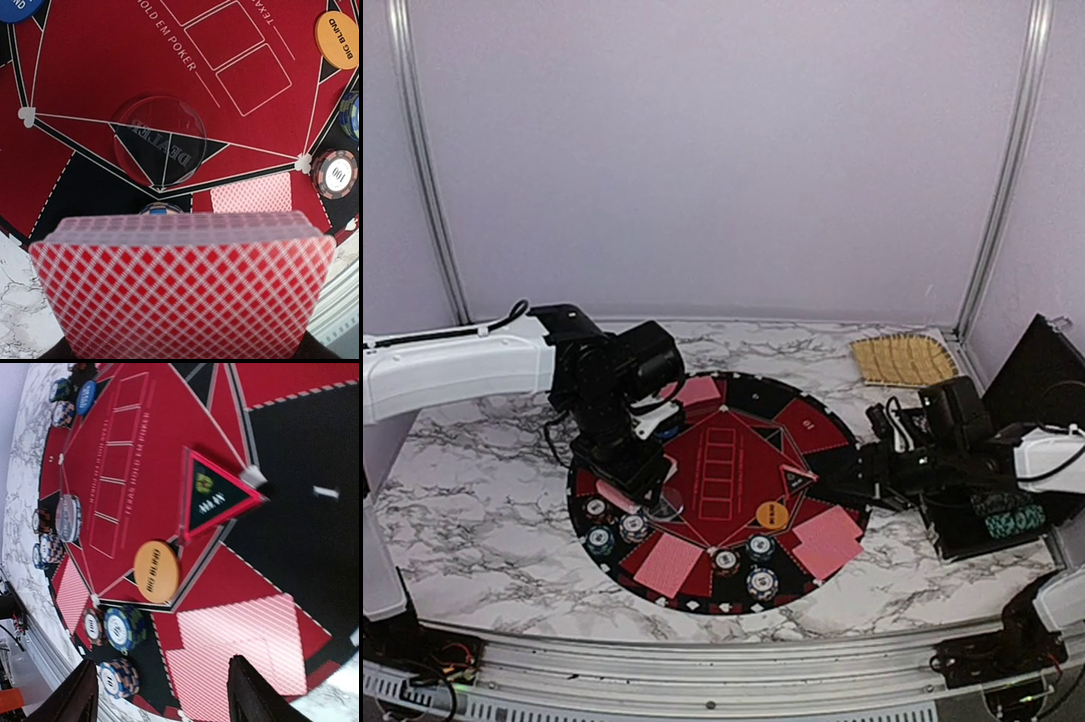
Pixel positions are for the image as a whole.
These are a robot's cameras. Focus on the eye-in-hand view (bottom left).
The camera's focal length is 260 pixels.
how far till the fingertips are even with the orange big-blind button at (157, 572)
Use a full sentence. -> Along the gripper's pointing direction, the orange big-blind button at (157, 572) lies ahead of the fingertips by 10.5 centimetres.
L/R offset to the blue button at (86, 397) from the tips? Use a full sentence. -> To be in line with the blue button at (86, 397), the fingertips should slide 9.4 centimetres to the left.
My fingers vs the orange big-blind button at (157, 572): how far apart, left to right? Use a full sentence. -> The sideways correction needed to align the end effector with the orange big-blind button at (157, 572) is 0.3 centimetres to the left.
